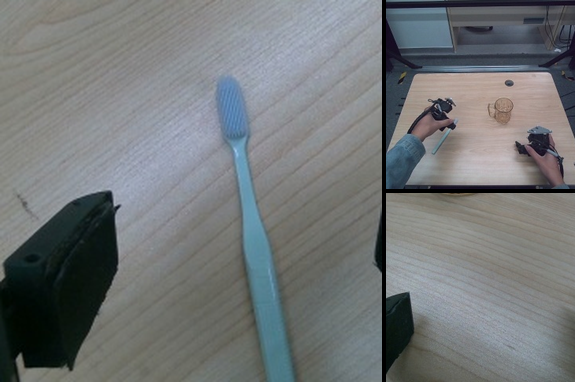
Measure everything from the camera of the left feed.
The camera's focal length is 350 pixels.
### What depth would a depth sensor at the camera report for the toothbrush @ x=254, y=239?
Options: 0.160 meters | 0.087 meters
0.160 meters

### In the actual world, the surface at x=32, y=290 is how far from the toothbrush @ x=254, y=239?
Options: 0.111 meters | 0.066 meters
0.111 meters

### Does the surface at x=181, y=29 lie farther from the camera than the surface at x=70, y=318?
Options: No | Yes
Yes

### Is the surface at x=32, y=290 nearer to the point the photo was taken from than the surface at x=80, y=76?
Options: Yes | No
Yes

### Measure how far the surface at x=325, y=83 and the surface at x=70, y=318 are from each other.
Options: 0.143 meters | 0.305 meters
0.143 meters

